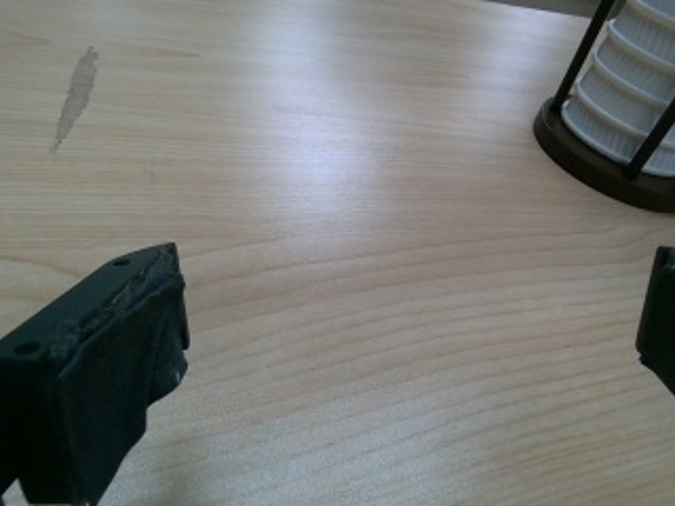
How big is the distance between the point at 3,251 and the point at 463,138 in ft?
0.680

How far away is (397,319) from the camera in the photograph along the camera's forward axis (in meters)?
0.151

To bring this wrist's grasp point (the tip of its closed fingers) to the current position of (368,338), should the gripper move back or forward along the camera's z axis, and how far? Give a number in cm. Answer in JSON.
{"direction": "forward", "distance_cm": 3.3}

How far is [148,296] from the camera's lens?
7.4cm

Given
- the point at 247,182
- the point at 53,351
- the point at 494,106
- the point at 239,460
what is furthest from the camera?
the point at 494,106

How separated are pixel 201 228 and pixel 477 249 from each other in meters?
0.106

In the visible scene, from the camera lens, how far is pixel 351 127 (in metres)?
0.232

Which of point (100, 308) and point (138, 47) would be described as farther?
point (138, 47)

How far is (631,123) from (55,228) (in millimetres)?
256

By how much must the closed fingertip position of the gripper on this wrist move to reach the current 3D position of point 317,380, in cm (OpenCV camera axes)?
(-2.2, 3.4, 1.9)

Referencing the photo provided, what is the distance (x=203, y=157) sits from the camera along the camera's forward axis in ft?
0.633

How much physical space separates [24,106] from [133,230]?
0.289 ft

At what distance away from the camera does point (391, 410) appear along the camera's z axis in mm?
128

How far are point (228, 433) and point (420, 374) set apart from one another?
57 mm

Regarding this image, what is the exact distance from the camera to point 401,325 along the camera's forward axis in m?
0.149

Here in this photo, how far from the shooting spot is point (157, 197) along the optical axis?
171 mm

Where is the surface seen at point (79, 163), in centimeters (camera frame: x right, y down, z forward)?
(-9.6, -3.4, 17.6)

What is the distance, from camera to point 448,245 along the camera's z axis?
181 mm

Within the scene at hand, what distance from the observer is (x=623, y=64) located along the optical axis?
0.218 metres

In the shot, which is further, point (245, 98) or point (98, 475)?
point (245, 98)

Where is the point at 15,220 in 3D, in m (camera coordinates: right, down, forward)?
(-0.103, -0.010, 0.152)

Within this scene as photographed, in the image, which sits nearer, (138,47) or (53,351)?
(53,351)

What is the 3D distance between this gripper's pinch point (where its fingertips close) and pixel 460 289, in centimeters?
6.2

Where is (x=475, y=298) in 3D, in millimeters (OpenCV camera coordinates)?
(50, 16, 164)

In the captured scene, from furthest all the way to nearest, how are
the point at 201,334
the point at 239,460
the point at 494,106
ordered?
the point at 494,106
the point at 201,334
the point at 239,460

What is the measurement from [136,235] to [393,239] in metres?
0.091

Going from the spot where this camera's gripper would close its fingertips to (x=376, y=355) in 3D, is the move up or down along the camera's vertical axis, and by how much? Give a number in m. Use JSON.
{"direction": "down", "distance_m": 0.029}
